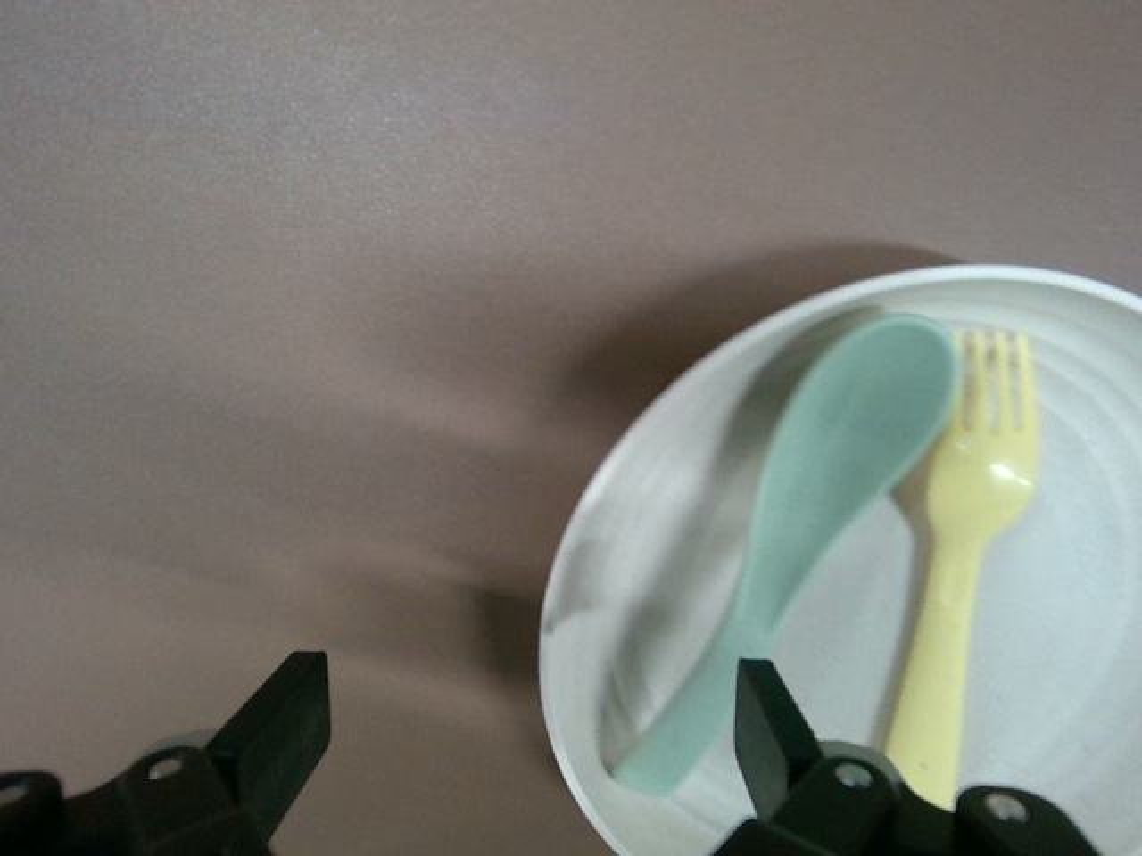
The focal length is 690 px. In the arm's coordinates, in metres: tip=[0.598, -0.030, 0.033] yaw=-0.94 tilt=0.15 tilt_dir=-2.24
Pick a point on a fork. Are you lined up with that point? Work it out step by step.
Fork: at (985, 455)
Spot straight below the gripper: (534, 659)
Gap right in the image ~ 0.119 m
Gap up in the image ~ 0.051 m
Image right, in the arm's axes = (cos(yaw), sin(yaw)) = (cos(-0.94), sin(-0.94)) = (0.590, -0.808)
Image up, in the arm's axes = (-sin(yaw), cos(yaw)) = (0.808, 0.590)
Move = gap right * image right + gap up * image up = 0.119 * (0.590, -0.808) + 0.051 * (0.808, 0.590) = (0.111, -0.066) m
New position = tip + move = (0.598, -0.030) + (0.111, -0.066) = (0.709, -0.096) m
Length of the move = sqrt(0.111**2 + (-0.066)**2) = 0.129 m
Lined up (within 0.02 m)? 0.129 >= 0.02, so no
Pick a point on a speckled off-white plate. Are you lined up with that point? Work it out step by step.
Speckled off-white plate: at (645, 575)
Spot straight below the gripper: (534, 659)
Gap right in the image ~ 0.032 m
Gap up in the image ~ 0.014 m
Image right, in the arm's axes = (cos(yaw), sin(yaw)) = (cos(-0.94), sin(-0.94)) = (0.590, -0.808)
Image up, in the arm's axes = (-sin(yaw), cos(yaw)) = (0.808, 0.590)
Move = gap right * image right + gap up * image up = 0.032 * (0.590, -0.808) + 0.014 * (0.808, 0.590) = (0.030, -0.018) m
New position = tip + move = (0.598, -0.030) + (0.030, -0.018) = (0.628, -0.048) m
Length of the move = sqrt(0.030**2 + (-0.018)**2) = 0.035 m
Lined up (within 0.02 m)? 0.035 >= 0.02, so no
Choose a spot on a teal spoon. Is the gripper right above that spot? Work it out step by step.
Teal spoon: at (869, 405)
Spot straight below the gripper: (534, 659)
Gap right in the image ~ 0.085 m
Gap up in the image ~ 0.065 m
Image right, in the arm's axes = (cos(yaw), sin(yaw)) = (cos(-0.94), sin(-0.94)) = (0.590, -0.808)
Image up, in the arm's axes = (-sin(yaw), cos(yaw)) = (0.808, 0.590)
Move = gap right * image right + gap up * image up = 0.085 * (0.590, -0.808) + 0.065 * (0.808, 0.590) = (0.103, -0.030) m
New position = tip + move = (0.598, -0.030) + (0.103, -0.030) = (0.701, -0.060) m
Length of the move = sqrt(0.103**2 + (-0.030)**2) = 0.107 m
Lined up (within 0.02 m)? 0.107 >= 0.02, so no
